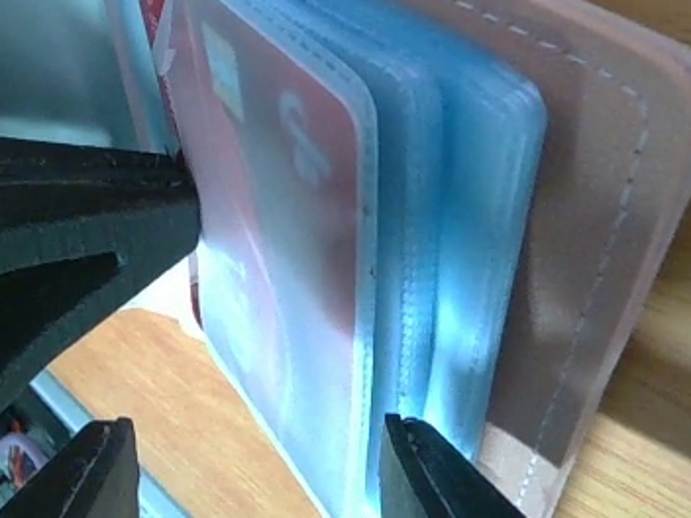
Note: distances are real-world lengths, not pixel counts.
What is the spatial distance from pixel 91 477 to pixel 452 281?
43 mm

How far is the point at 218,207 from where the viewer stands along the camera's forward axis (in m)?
0.118

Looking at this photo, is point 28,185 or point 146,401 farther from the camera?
point 146,401

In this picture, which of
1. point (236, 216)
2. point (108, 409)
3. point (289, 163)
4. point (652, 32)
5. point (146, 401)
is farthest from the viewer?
point (108, 409)

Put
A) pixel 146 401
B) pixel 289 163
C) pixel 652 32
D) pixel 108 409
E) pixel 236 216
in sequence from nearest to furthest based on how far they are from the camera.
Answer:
pixel 652 32 → pixel 289 163 → pixel 236 216 → pixel 146 401 → pixel 108 409

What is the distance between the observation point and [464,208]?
79 millimetres

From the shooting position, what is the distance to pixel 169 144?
126mm

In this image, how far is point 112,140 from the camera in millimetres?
132

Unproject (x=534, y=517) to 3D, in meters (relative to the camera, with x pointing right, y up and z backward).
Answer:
(0.025, -0.035, -0.112)

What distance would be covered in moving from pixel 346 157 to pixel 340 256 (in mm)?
15

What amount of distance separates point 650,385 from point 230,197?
58 mm

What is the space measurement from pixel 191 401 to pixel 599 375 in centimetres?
15.5

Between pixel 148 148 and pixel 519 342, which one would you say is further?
pixel 148 148

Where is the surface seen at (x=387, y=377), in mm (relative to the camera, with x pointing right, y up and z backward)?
(5, -15, -99)

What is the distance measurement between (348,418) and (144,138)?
60 millimetres

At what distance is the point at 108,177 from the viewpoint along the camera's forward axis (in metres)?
0.116

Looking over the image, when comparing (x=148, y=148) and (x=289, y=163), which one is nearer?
(x=289, y=163)

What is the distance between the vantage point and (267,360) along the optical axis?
0.128m

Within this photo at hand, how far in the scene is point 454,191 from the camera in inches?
3.10

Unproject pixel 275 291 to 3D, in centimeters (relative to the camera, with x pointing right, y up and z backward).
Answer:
(-1.0, -0.5, -11.2)

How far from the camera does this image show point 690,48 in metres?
0.063

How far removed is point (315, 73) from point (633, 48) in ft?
0.091

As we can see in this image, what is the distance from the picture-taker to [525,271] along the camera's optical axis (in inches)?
3.34
